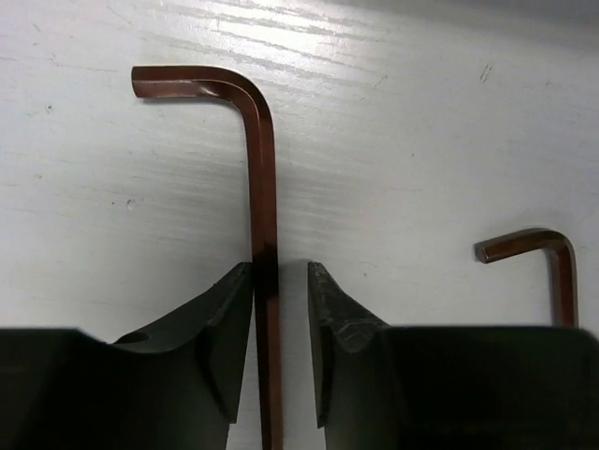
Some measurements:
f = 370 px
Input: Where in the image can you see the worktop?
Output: (421, 112)
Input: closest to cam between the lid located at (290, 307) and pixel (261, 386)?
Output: Can't see any lid
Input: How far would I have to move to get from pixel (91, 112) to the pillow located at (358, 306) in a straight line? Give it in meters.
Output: Pillow not found
